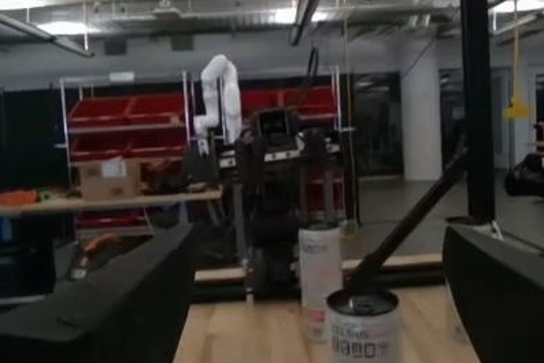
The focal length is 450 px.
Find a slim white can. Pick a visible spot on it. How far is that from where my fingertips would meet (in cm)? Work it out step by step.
Where the fingertips would meet: pixel (330, 249), depth ≈ 11.0 cm
Slim white can: pixel (363, 322), depth ≈ 31.1 cm
Ahead = object depth − fingertip depth = 31.1 − 11.0 = 20.1 cm
Right of the fingertips ≈ 4.2 cm
Down from the fingertips ≈ 8.7 cm
Straight-line distance = √(ahead² + right² + down²) = √(20.1² + 4.2² + 8.7²) = 22.3 cm
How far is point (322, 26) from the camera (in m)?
5.278
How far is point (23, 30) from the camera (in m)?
4.672
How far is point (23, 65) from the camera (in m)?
4.888
